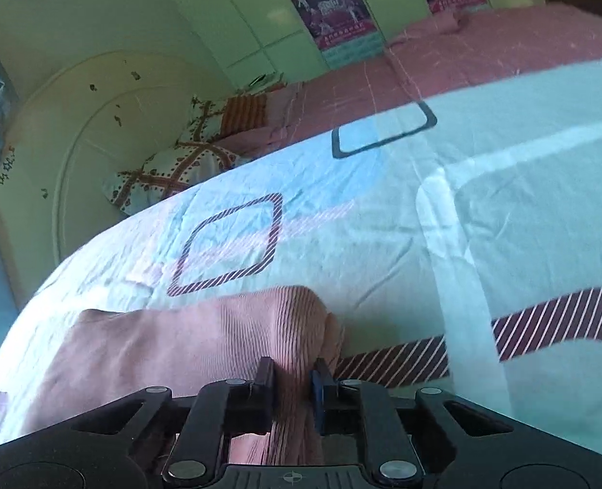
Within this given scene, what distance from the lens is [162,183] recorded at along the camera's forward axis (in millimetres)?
986

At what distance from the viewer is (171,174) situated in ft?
3.27

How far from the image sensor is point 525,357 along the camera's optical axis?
0.13 metres

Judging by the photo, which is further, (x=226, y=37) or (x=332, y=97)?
(x=226, y=37)

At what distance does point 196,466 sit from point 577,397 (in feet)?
0.48

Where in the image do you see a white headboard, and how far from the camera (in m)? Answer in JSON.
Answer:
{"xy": [91, 139], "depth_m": 0.972}

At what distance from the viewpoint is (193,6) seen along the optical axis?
1.80m

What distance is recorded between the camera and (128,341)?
0.617 feet

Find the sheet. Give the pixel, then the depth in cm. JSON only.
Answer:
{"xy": [510, 245], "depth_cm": 17.7}

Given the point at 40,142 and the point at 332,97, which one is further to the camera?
the point at 332,97

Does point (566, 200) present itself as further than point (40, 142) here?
No

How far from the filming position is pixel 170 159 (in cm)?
106.4

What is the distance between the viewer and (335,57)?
200.1cm

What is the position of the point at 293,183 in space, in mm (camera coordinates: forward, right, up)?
(335, -7, 57)

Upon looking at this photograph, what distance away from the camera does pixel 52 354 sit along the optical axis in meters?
0.32

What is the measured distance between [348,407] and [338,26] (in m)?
2.25

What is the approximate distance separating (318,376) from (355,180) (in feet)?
0.68

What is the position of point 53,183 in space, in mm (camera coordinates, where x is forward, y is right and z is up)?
(809, -673, 186)

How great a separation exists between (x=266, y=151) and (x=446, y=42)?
32.02 inches
